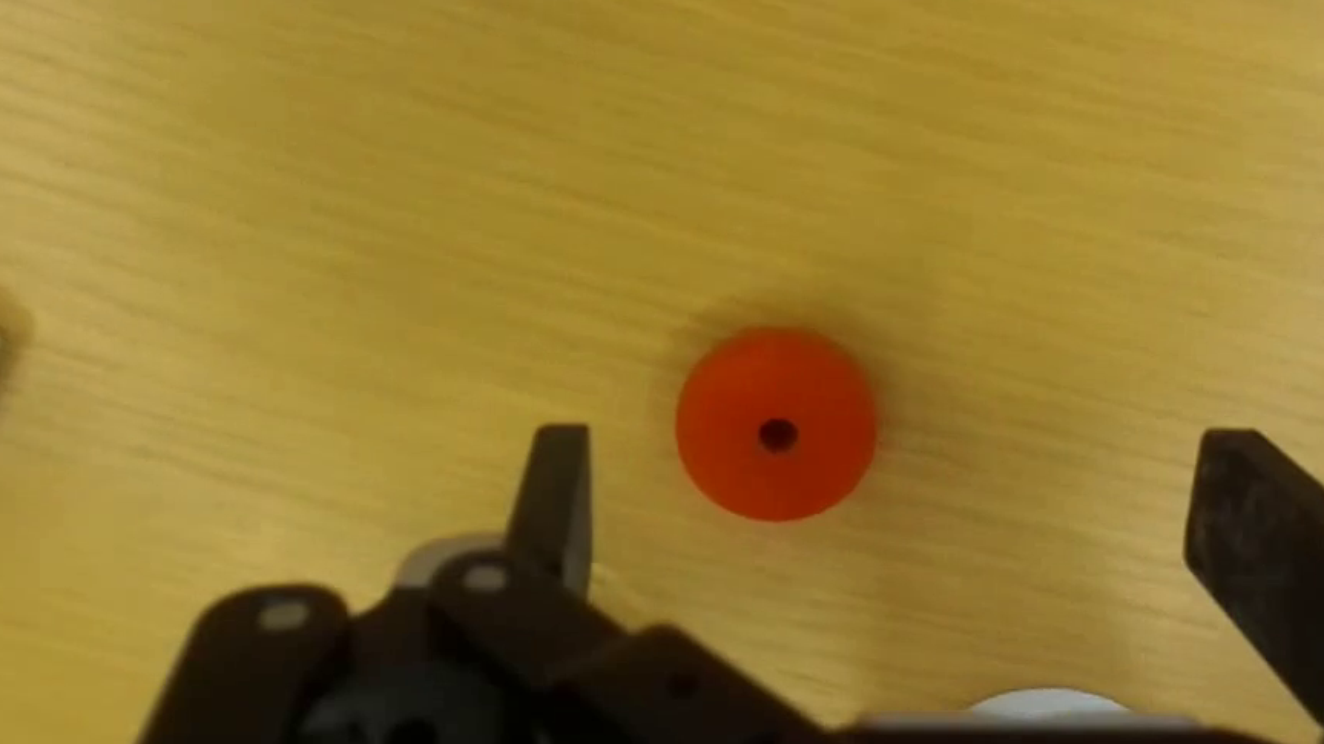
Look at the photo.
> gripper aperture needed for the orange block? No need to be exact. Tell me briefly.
For the orange block, the width is 4 cm.
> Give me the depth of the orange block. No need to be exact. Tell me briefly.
Measured from the camera, the orange block is 21 cm away.
